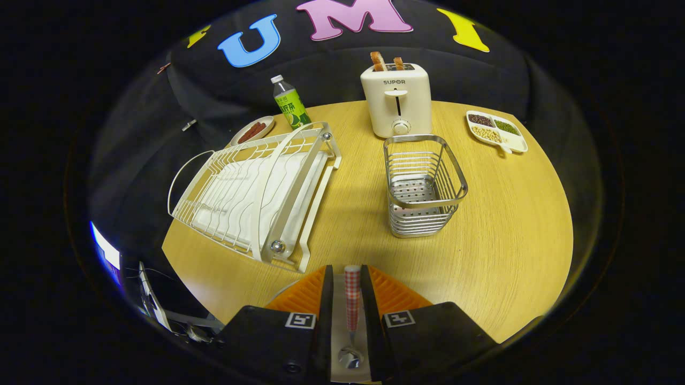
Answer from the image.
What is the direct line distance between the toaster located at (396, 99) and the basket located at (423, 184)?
17.2 centimeters.
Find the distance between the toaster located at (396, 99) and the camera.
24.1 centimeters.
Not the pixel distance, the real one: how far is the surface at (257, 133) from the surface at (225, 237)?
43.8 centimeters.
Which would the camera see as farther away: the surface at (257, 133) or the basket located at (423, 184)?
The surface at (257, 133).
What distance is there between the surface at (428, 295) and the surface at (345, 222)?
16.4 centimeters.
